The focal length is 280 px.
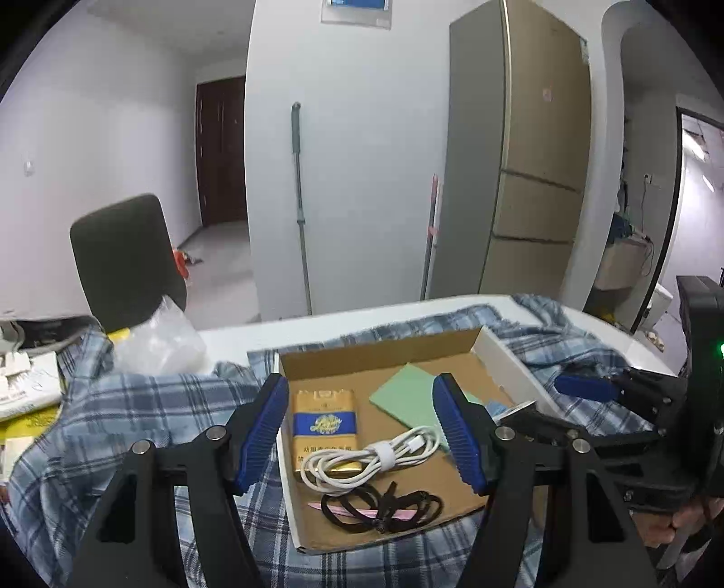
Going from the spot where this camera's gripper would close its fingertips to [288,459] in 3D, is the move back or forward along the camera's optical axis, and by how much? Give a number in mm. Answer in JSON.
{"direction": "forward", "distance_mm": 48}

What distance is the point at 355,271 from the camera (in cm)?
141.9

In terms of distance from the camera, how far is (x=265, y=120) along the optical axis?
0.963m

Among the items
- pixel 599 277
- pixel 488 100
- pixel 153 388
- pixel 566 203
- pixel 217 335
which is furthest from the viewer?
pixel 599 277

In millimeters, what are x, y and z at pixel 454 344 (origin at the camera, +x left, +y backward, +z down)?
(-110, -316, 46)

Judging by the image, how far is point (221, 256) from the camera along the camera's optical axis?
8.431ft

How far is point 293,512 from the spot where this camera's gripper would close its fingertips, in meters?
0.103

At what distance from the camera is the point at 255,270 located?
130.7 cm

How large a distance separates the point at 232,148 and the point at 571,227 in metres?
3.769

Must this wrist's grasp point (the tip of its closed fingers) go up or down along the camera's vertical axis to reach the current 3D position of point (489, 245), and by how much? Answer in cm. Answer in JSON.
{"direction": "up", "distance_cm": 26.4}

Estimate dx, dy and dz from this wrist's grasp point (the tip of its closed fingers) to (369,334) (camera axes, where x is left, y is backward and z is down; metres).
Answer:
(-0.011, -0.236, 0.004)

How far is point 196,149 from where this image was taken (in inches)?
112.29

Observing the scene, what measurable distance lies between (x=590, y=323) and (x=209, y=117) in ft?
13.837

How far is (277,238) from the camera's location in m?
1.253

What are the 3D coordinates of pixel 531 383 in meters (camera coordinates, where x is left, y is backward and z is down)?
(-0.173, -0.237, 0.079)

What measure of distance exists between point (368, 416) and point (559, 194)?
1.152m

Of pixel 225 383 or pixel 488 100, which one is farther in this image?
pixel 488 100

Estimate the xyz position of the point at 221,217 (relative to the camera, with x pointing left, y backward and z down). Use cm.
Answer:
(198.5, -343.4, -123.9)

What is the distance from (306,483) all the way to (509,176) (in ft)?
3.383

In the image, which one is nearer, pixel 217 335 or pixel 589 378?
pixel 589 378

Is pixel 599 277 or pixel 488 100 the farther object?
pixel 599 277

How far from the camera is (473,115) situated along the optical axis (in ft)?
2.907

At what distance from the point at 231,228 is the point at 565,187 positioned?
144.52 inches

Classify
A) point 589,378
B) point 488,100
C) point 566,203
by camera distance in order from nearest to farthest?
point 589,378
point 488,100
point 566,203

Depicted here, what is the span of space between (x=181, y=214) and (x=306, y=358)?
340.4 cm

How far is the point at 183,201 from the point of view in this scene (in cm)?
273.4

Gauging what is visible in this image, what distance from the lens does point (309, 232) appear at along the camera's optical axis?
127.1 cm
